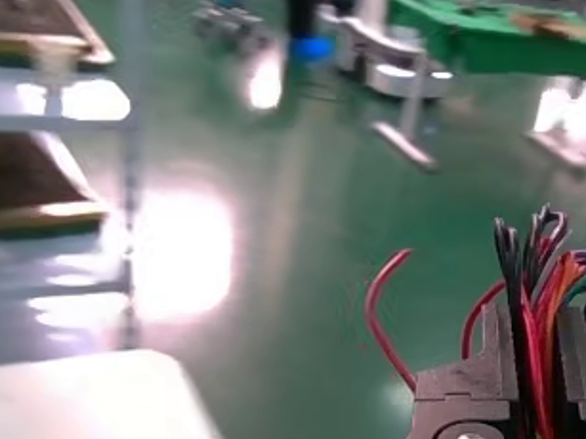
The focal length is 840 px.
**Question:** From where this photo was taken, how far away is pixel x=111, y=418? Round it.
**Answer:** 103 centimeters.

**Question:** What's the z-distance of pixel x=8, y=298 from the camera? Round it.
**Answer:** 175 centimeters.

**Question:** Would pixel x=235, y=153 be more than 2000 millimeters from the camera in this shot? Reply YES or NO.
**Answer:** YES.

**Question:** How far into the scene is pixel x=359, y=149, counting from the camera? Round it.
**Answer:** 383 centimeters.

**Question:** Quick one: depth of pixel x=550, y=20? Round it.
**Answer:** 376 centimeters.

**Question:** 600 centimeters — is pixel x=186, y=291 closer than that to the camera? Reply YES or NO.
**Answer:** YES.

